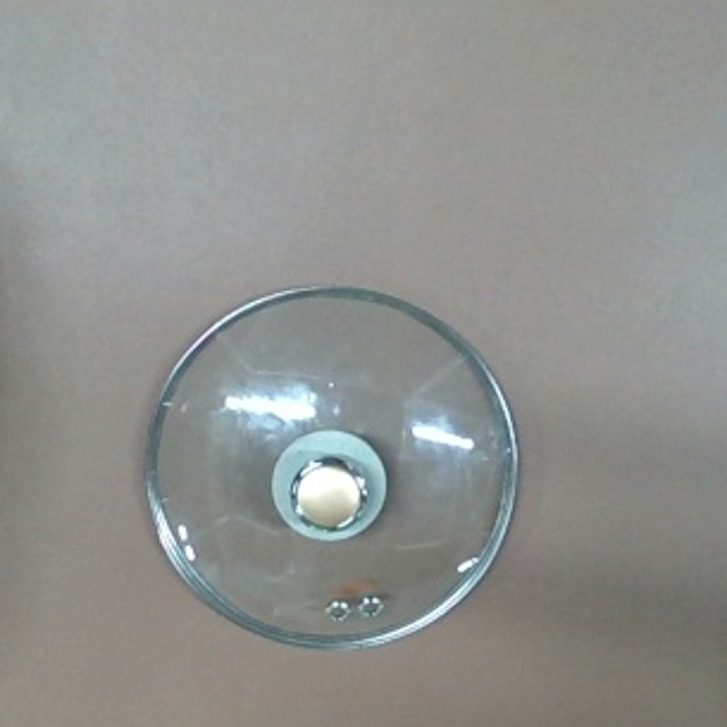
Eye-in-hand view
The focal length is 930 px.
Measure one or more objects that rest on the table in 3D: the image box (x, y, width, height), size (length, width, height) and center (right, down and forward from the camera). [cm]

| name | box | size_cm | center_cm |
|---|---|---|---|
| clear glass lid | [145, 286, 372, 362] | [23.5, 23.3, 6.1] | [-2.1, 7.4, 57.4] |

